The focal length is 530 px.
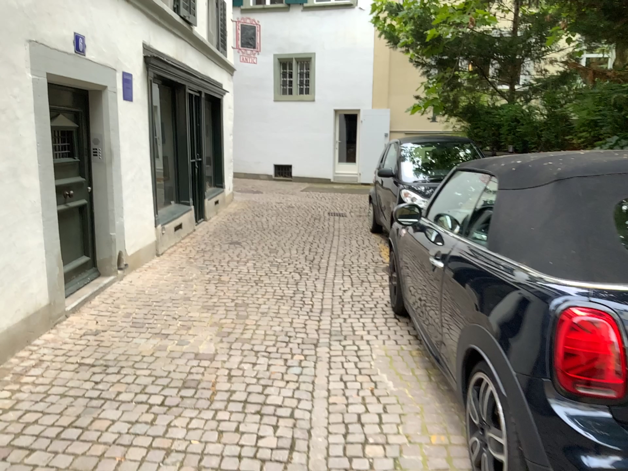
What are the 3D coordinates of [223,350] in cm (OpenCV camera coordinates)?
(-61, 82, 375)

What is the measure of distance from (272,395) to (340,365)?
627mm

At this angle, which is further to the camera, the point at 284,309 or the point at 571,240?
the point at 284,309

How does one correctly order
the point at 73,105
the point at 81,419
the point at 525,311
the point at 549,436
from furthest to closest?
1. the point at 73,105
2. the point at 81,419
3. the point at 525,311
4. the point at 549,436

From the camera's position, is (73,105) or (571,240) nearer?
(571,240)

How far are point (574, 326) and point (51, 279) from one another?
3446mm

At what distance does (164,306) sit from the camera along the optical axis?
15.3ft

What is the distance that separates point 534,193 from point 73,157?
12.3 feet

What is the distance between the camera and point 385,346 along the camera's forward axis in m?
3.92

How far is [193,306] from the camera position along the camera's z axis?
4.71 metres

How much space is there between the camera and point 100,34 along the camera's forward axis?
4699 millimetres

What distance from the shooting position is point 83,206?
4699 millimetres

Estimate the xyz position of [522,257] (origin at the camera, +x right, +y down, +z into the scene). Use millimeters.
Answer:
(872, 89, 2143)

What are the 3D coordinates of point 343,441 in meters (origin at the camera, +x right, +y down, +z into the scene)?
(0.18, 1.04, 2.66)

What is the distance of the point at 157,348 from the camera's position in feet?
12.3

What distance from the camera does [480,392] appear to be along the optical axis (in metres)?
2.28

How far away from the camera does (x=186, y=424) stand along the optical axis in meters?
2.75

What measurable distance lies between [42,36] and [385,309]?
3488 millimetres

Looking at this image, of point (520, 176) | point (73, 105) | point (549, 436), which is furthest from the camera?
point (73, 105)

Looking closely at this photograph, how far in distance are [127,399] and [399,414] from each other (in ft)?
5.04

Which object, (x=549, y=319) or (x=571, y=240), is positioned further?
(x=571, y=240)

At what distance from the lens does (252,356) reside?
369 centimetres

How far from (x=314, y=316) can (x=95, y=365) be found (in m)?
1.84
